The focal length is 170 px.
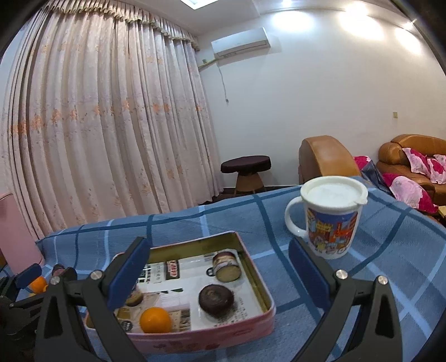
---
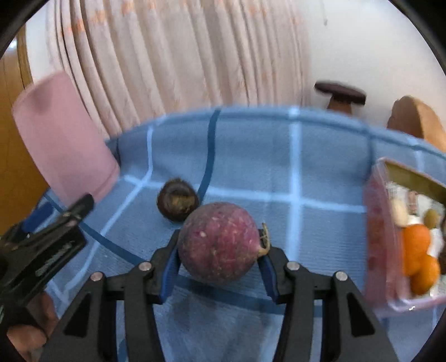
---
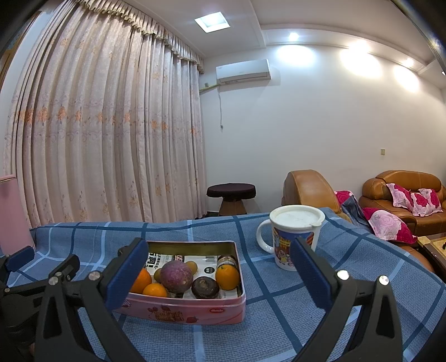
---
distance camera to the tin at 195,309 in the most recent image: 16 cm.
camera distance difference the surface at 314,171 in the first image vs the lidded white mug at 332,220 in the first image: 91 cm.
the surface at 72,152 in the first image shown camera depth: 81 cm.
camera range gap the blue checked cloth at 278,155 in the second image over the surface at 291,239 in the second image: 5 cm.
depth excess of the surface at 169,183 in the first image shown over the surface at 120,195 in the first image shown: 47 cm.
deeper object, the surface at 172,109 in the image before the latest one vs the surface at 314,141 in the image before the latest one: The surface at 172,109 in the image before the latest one.
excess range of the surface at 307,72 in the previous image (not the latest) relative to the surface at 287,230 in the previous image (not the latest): 143 cm.
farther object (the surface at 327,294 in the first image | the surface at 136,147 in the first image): The surface at 136,147 in the first image.
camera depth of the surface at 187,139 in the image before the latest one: 22 cm.
